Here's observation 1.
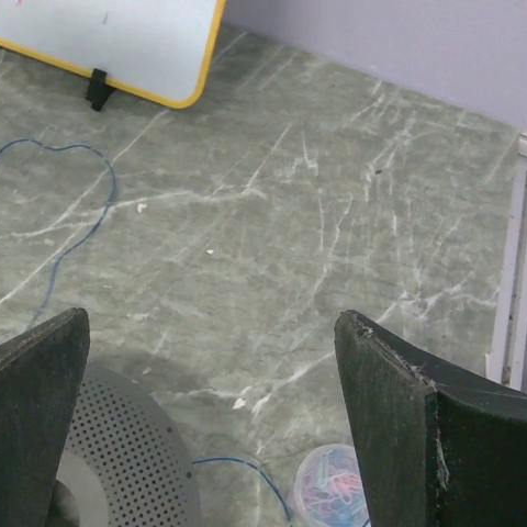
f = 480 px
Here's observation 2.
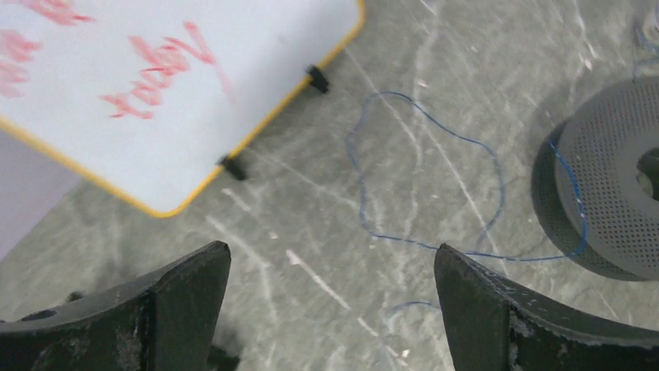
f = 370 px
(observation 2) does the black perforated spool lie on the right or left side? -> right
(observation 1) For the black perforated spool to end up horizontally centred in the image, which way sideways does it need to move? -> right
